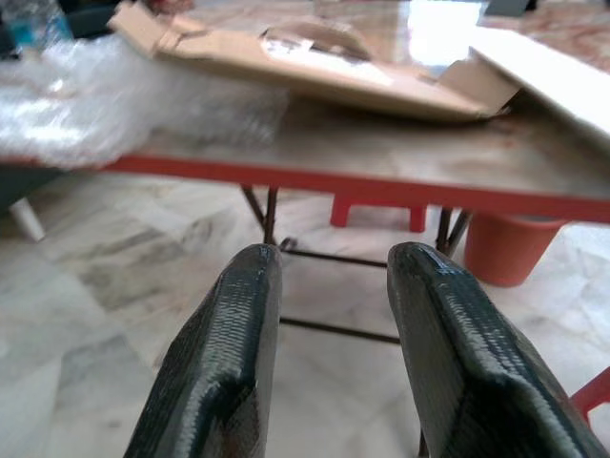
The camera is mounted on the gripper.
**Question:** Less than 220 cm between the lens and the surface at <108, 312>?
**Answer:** yes

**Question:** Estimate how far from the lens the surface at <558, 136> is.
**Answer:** roughly 24.8 cm

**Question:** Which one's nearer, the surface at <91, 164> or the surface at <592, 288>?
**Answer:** the surface at <91, 164>

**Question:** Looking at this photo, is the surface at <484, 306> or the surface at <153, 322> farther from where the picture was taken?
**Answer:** the surface at <153, 322>

